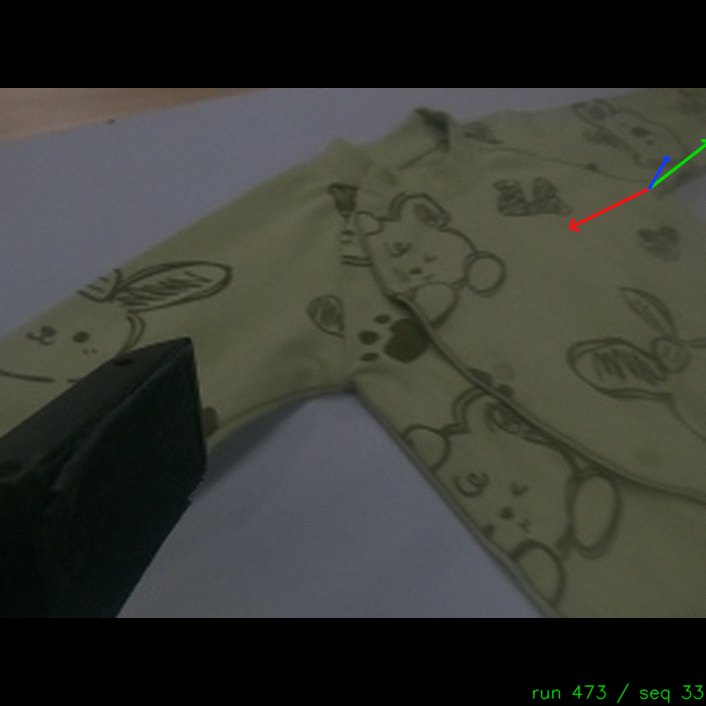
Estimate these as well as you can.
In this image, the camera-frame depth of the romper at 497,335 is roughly 0.233 metres.
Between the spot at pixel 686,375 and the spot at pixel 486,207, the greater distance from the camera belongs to the spot at pixel 486,207.
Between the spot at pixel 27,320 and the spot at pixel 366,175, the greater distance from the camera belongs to the spot at pixel 366,175.
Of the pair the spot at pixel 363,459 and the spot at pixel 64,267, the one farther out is the spot at pixel 64,267.
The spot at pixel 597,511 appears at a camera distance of 0.187 metres.
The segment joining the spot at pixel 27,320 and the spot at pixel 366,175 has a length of 0.162 metres.
